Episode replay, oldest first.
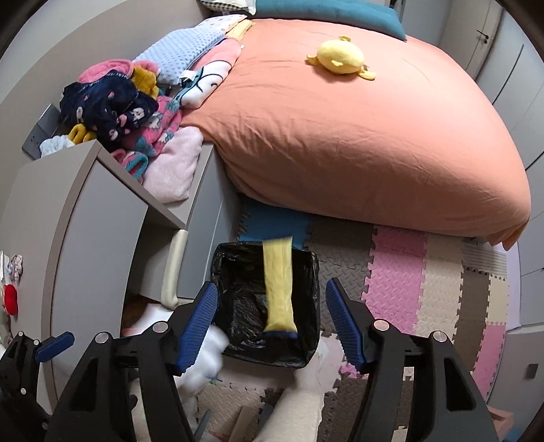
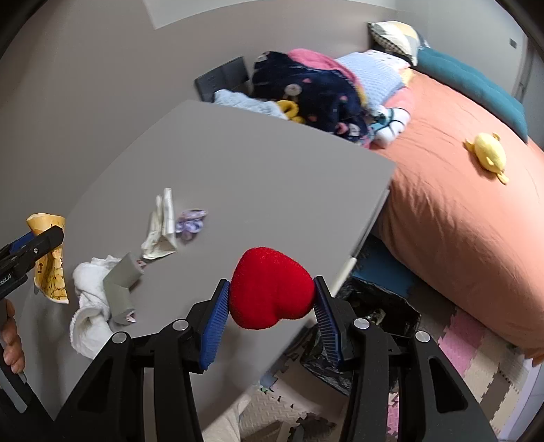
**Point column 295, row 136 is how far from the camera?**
11.7 inches.

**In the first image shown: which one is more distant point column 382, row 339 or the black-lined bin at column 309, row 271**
The black-lined bin at column 309, row 271.

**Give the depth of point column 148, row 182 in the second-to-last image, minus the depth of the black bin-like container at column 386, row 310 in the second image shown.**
-8.0 inches.

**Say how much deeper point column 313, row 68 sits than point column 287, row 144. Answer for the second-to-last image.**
3.7 inches.

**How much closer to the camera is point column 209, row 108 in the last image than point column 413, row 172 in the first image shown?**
5.6 inches.

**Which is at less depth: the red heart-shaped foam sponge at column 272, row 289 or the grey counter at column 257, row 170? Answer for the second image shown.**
The red heart-shaped foam sponge.

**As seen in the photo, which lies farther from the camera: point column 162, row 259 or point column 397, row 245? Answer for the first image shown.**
Point column 397, row 245.

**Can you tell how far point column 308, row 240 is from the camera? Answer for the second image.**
8.4 inches.

